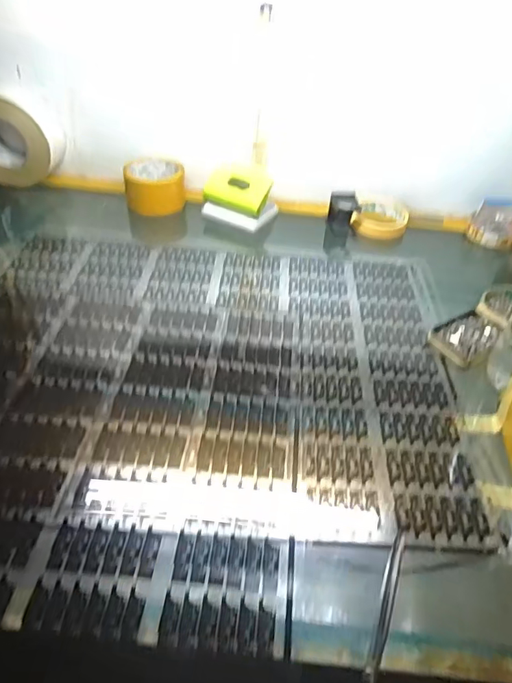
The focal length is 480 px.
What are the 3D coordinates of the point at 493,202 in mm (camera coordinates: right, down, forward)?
(378, -221, 724)

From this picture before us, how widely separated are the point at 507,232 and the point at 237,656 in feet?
2.292

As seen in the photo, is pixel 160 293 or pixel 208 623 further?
pixel 160 293

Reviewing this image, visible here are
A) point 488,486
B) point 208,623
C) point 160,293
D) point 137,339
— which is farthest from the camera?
point 160,293

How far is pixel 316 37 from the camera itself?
0.749 meters

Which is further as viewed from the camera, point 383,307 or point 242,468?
point 383,307

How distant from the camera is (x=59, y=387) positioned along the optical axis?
479 mm

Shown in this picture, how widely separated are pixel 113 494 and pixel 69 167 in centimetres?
60.9

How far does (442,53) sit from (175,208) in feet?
1.612

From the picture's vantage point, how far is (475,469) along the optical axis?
0.431m

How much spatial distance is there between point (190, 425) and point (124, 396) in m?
0.075

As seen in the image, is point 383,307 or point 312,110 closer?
point 383,307

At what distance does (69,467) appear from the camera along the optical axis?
1.373 ft

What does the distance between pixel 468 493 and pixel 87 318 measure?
43.0cm

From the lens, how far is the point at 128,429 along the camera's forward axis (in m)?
0.449

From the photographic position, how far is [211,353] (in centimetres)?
52.3

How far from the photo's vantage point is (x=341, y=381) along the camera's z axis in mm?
502

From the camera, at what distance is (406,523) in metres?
0.391

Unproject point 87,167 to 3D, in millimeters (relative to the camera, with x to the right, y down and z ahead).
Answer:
(-288, -301, 815)

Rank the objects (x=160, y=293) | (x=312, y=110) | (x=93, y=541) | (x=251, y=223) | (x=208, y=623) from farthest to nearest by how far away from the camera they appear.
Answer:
1. (x=312, y=110)
2. (x=251, y=223)
3. (x=160, y=293)
4. (x=93, y=541)
5. (x=208, y=623)

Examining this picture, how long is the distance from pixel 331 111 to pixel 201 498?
0.702 metres

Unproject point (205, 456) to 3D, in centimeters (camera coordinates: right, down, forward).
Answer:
(-4.3, 9.9, 43.1)

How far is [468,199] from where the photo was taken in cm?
78.3
